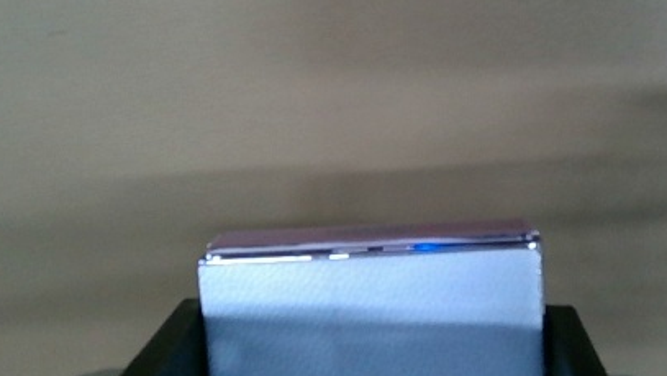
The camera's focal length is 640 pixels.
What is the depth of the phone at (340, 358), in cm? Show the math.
Real span ≈ 7.2 cm
Endpoints: (210, 363), (540, 352)
Span in pixels = √((540 - 210)² + (363 - 352)²) = 330 px
Depth = focal length · real span / span in pixels = 640 · 7.2 / 330 = 14.0 cm
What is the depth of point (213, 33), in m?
0.20
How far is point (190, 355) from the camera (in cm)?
13.7
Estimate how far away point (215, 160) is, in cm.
20.5
